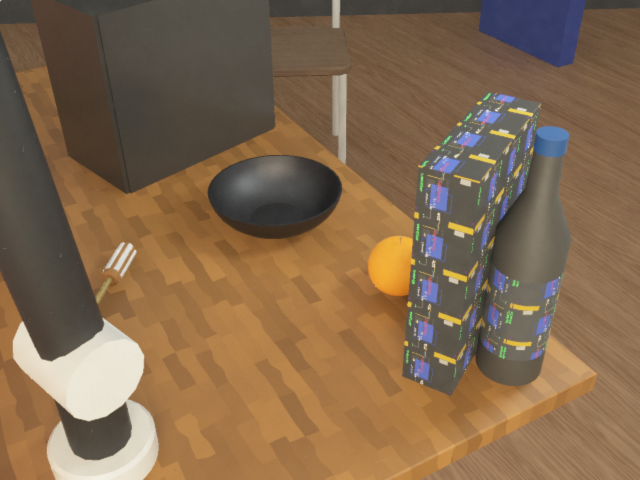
> how far apart the bowl at pixel (275, 195) and the box at pixel (462, 233)
[cm]
50.6 cm
> What's the range from the camera to the screwdriver at pixel (116, 267) in cm?
98.1 cm
> Is it the case that the bottle at pixel (526, 270) lies farther from the camera than the bowl at pixel (275, 195)?
no
